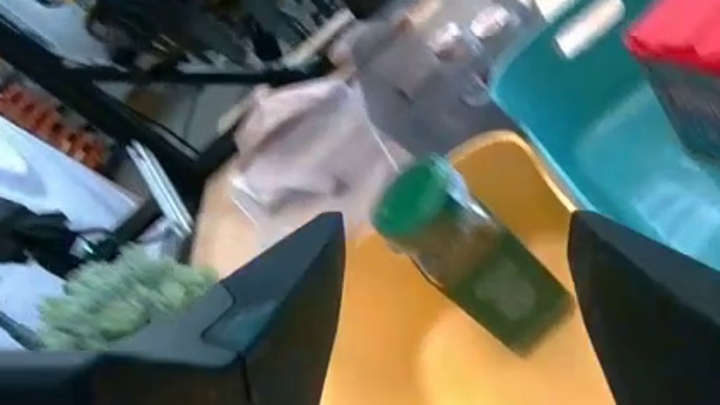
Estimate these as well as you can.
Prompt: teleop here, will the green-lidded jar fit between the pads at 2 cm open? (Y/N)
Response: N

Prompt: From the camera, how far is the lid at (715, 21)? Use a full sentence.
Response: The camera sees the lid at (715, 21) at a depth of 23.3 cm.

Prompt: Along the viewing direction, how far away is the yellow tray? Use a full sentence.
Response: The depth at the yellow tray is 31.4 cm.

